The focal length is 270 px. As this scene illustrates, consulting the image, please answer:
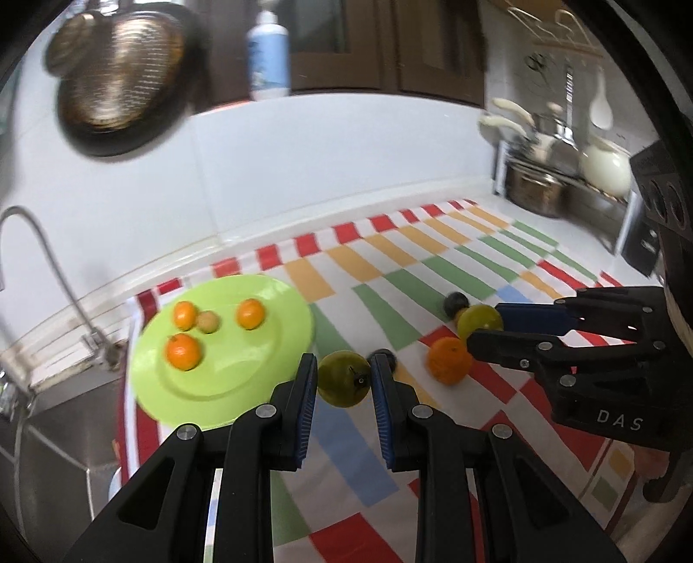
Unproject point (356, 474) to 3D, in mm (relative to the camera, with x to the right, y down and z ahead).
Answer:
(10, 131, 162)

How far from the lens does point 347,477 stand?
6.32 inches

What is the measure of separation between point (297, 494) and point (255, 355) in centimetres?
14.4

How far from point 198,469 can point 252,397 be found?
15.7 cm

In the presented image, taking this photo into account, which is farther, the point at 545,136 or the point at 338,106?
the point at 545,136

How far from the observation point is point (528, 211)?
0.556m

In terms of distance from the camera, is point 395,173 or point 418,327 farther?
point 395,173

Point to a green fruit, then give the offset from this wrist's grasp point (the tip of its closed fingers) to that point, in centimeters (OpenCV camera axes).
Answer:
[342, 378], offset (0.0, 0.5, -1.0)

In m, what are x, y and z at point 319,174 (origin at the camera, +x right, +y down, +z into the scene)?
(-0.038, -0.195, 0.401)

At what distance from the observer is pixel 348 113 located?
362 millimetres

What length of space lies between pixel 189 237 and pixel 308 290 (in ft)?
0.662

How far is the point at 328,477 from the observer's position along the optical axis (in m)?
0.162

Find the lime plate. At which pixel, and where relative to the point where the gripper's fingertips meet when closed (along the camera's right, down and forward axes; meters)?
(260, 373), offset (-0.077, 0.039, 0.102)

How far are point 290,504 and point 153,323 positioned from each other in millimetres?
269

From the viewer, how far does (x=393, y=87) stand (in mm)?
427

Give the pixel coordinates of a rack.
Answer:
(561, 177)

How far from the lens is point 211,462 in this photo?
0.063m

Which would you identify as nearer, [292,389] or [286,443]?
[286,443]

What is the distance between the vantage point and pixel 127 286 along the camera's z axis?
1.020 feet

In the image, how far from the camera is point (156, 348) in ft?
0.823
